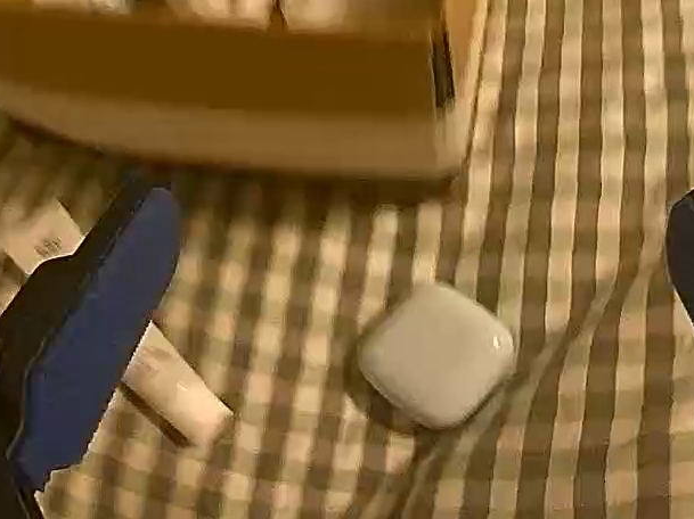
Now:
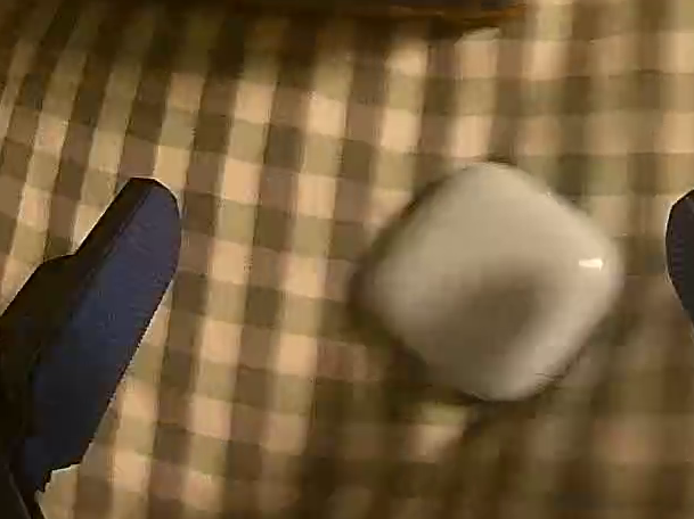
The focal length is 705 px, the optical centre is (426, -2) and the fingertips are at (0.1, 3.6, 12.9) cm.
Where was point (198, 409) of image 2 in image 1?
[241, 431]
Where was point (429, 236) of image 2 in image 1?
[396, 327]
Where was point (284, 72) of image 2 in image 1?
[307, 222]
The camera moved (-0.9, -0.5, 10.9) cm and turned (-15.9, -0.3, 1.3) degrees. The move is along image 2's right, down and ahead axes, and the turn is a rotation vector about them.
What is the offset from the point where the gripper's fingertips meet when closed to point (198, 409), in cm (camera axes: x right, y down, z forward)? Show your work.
In image 1: (241, 431)
Lens distortion: too large to triangulate
Depth by eye: about 14.3 cm
Right of the camera: about -5.5 cm
Down from the camera: about 9.9 cm
From the fingertips = (right, down, depth) - fingertips = (-5.5, 9.9, 14.3) - (0.1, 3.6, 12.9) = (-5.6, 6.3, 1.4) cm
Between the fingers? no
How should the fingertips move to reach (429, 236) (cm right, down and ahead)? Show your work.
In image 1: (396, 327)
Lens distortion: too large to triangulate
Depth by eye: about 15.4 cm
Right of the camera: about 0.1 cm
Down from the camera: about 5.4 cm
From the fingertips = (right, down, depth) - fingertips = (0.1, 5.4, 15.4) - (0.1, 3.6, 12.9) = (0.0, 1.8, 2.5) cm
Between the fingers? no
